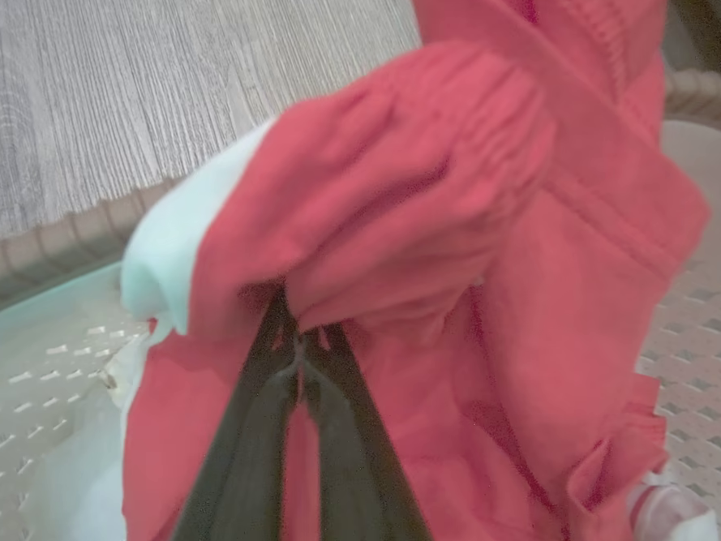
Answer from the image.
> Estimate the distance from the camera to the spot at (231, 116).
[A] 11.9 cm
[B] 24.9 cm
B
> Tell me how far it is between the spot at (327, 40) and the spot at (717, 285).
[A] 41.4 cm
[B] 25.6 cm
B
> From this vantage point, how far off is the spot at (4, 315)?
[A] 8.6 cm
[B] 17.9 cm
[C] 4.1 cm
A
> Estimate how far from the lens the spot at (717, 285) is.
[A] 22.2 cm
[B] 31.5 cm
[C] 15.7 cm
C
